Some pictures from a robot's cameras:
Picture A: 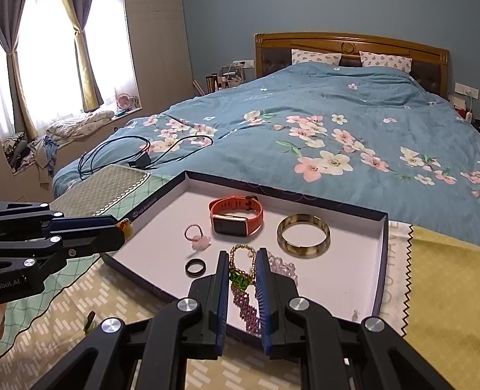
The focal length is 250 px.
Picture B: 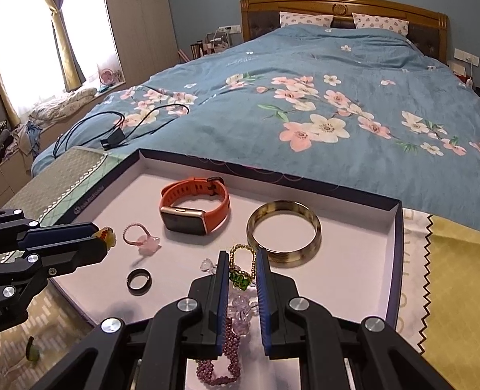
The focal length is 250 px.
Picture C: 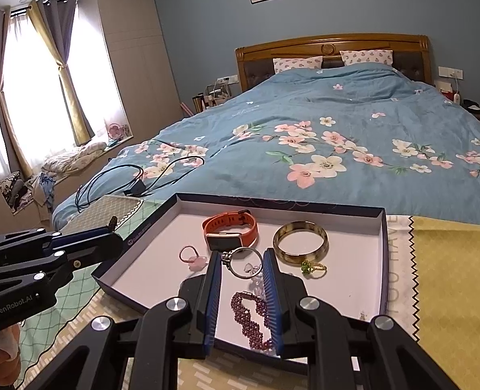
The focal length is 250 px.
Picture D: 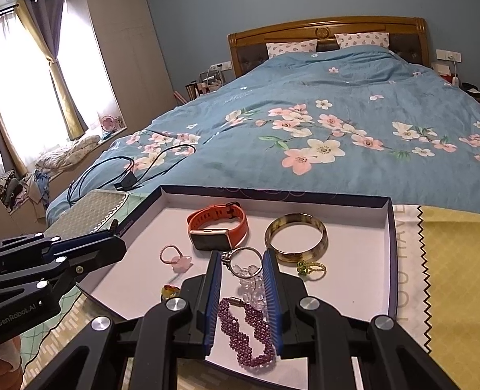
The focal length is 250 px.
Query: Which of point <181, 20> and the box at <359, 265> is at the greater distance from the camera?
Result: point <181, 20>
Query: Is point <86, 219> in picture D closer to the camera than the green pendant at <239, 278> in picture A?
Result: no
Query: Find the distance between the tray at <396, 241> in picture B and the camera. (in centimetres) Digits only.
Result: 16.0
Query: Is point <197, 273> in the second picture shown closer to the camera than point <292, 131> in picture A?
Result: yes
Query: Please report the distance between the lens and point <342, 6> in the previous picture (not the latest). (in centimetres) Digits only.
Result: 152.0
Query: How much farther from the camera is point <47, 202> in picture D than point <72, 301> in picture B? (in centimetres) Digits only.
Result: 146.8
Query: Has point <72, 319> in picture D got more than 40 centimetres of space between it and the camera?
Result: no
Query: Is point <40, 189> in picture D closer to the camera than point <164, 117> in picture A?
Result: no
